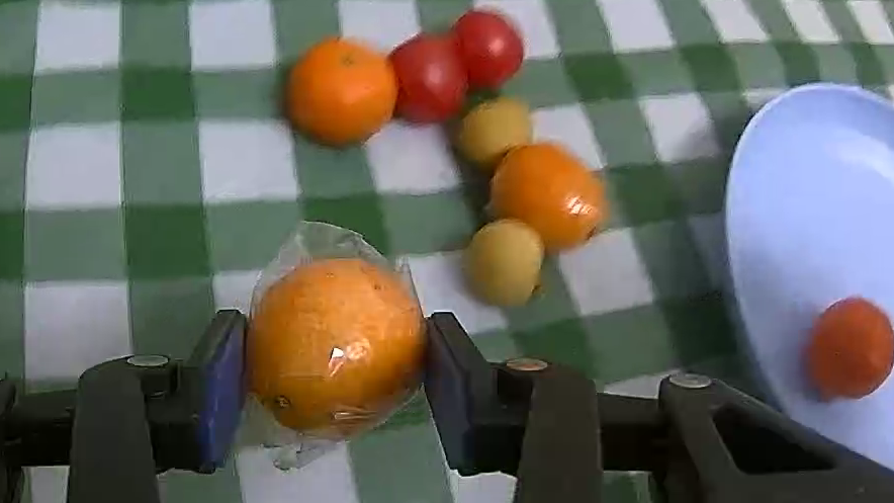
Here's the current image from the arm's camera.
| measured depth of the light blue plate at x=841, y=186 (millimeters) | 294 |
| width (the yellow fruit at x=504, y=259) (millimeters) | 26 |
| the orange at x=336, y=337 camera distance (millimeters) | 136 |
